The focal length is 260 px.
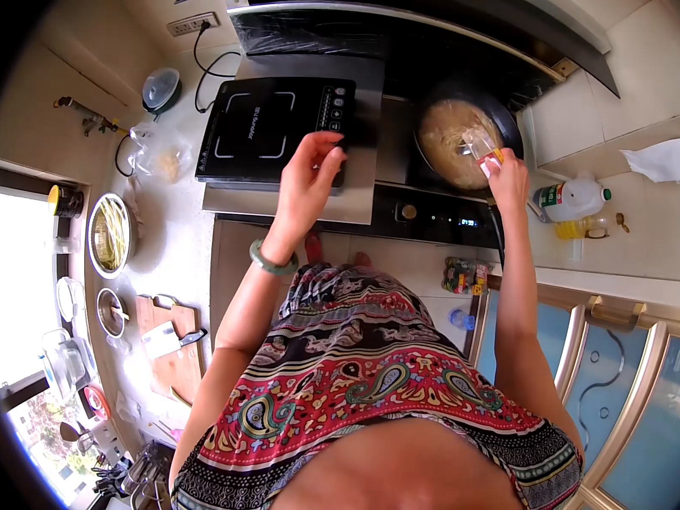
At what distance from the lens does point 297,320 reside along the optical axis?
1.186 ft

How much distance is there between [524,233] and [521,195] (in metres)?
0.07

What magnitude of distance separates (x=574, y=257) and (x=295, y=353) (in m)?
1.00

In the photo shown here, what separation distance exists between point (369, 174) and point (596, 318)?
0.92m

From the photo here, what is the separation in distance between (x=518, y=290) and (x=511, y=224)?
110 mm

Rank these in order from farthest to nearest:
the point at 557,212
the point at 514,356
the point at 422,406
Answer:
the point at 557,212 > the point at 514,356 > the point at 422,406

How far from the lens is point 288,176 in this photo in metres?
0.29

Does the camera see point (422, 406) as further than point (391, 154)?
No

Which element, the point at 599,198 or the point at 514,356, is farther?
the point at 599,198

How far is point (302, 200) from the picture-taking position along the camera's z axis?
0.29 meters

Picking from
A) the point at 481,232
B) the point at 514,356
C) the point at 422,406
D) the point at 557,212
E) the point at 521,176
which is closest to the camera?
the point at 422,406

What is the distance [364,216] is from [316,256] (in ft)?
2.94

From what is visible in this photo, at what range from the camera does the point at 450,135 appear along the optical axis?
590 millimetres

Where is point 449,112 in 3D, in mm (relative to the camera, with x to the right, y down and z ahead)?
(289, -387, 590)

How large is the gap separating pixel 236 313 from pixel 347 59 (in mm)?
673

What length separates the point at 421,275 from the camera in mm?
1733

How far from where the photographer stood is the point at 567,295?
74.5 centimetres

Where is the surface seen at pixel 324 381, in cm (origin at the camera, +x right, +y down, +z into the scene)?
(-1.7, 12.3, 23.4)

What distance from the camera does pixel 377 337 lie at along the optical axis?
331 millimetres

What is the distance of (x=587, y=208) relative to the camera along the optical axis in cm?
44.2

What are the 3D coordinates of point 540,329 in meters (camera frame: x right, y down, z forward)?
(0.859, 0.340, 0.858)

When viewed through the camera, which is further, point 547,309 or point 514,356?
point 547,309

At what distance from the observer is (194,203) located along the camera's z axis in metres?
0.67
